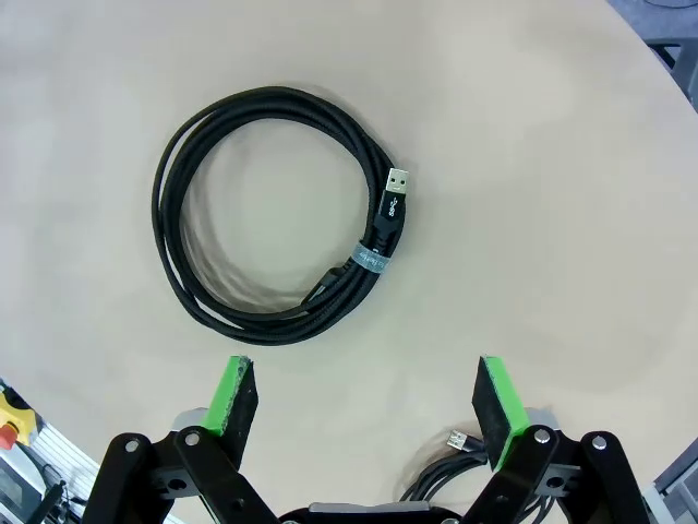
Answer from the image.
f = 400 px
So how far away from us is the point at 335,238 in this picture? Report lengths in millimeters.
Roughly 235mm
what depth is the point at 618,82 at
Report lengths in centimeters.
Roughly 19cm
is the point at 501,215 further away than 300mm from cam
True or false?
False
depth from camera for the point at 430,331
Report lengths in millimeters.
Roughly 249mm
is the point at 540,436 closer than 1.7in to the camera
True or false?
False
